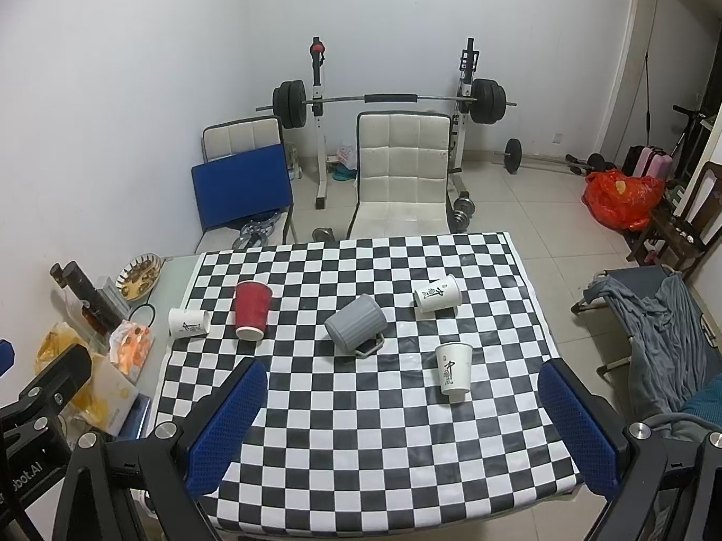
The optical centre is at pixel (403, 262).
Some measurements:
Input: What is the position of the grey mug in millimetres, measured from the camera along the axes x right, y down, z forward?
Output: [-89, 110, 619]
